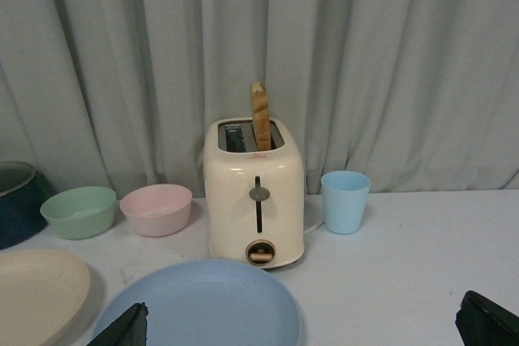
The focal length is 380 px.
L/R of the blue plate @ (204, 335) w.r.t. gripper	Left.
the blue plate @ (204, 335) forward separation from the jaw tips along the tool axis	23.1 cm.
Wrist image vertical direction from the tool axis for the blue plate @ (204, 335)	Down.
